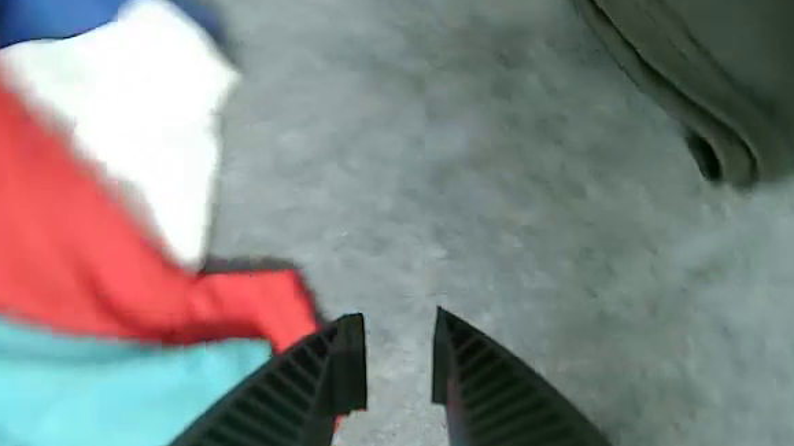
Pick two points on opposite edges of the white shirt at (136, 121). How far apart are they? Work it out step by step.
True size ≈ 6.7 cm
Edges: (90, 166), (214, 47)
Size in the image = √((214 − 90)² + (166 − 47)²) = 172 px
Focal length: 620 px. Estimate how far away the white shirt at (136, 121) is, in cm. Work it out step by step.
Distance = focal length × true size / size in the image = 620 × 6.7 / 172 = 24.2 cm
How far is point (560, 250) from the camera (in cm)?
25.0
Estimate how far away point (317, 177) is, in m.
0.255
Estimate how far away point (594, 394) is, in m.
0.252
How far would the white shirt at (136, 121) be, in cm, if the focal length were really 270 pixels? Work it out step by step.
Distance = focal length × true size / size in the image = 270 × 6.7 / 172 = 10.5 cm
